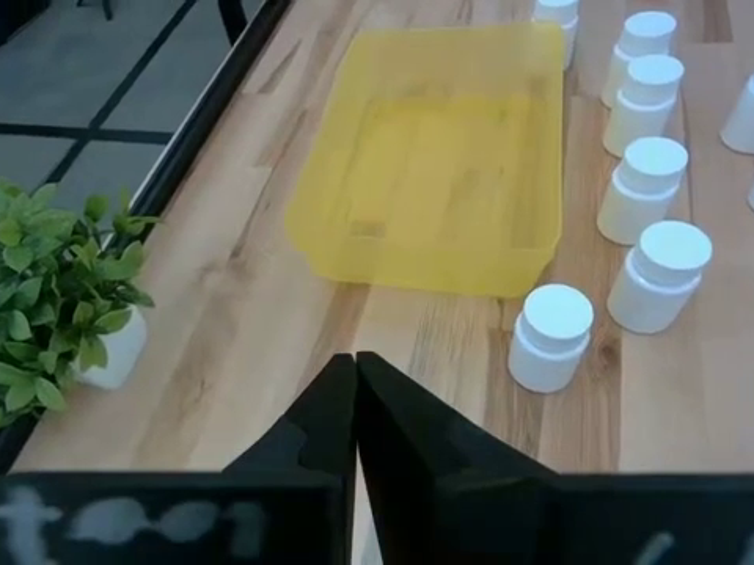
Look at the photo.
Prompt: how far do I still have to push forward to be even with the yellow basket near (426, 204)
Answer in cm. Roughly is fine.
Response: 34 centimeters

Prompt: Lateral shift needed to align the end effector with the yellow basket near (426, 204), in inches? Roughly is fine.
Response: right: 3 inches

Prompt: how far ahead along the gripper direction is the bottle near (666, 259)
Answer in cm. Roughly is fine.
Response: 18 centimeters

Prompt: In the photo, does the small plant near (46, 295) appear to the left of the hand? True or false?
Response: true

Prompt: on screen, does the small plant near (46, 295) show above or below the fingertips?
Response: above

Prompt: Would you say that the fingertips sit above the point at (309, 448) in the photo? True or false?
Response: true

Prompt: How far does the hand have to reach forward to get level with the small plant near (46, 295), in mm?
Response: 201 millimeters

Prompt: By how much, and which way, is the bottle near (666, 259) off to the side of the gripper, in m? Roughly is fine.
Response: right: 0.19 meters

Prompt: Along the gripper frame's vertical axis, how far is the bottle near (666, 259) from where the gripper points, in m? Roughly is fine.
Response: down: 0.03 meters

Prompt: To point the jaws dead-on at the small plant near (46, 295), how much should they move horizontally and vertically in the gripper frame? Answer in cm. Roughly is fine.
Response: left: 18 centimeters, down: 6 centimeters

